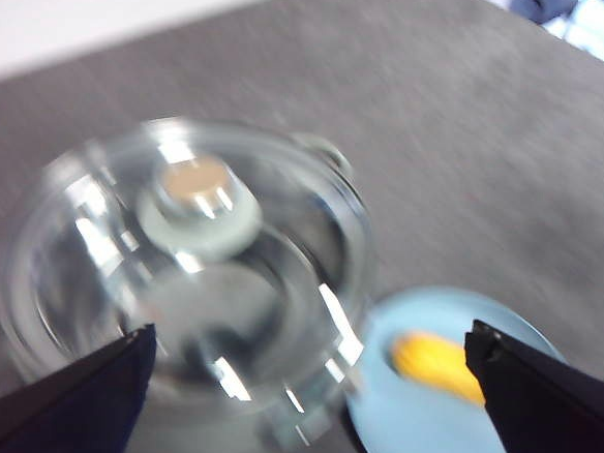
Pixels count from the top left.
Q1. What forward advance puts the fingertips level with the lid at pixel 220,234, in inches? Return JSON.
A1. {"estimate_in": 6.0}

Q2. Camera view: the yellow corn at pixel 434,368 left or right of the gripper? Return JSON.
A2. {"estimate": "right"}

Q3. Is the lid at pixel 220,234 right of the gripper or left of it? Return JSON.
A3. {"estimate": "left"}

